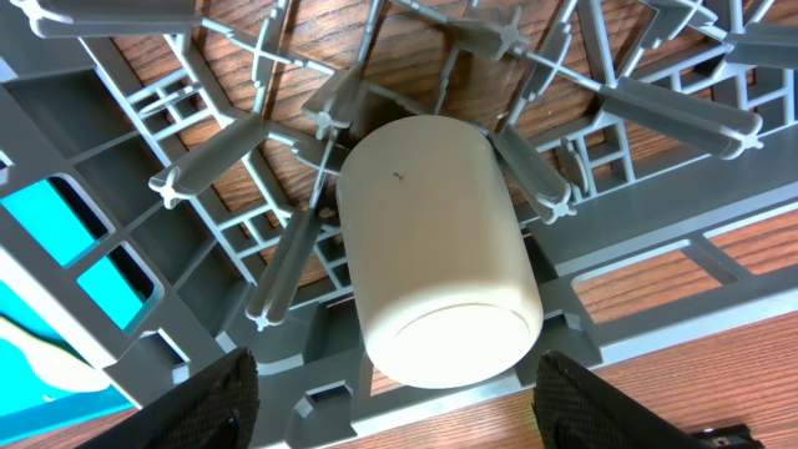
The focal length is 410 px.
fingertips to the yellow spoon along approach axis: 13.2 cm.
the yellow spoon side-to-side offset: 22.8 cm left.
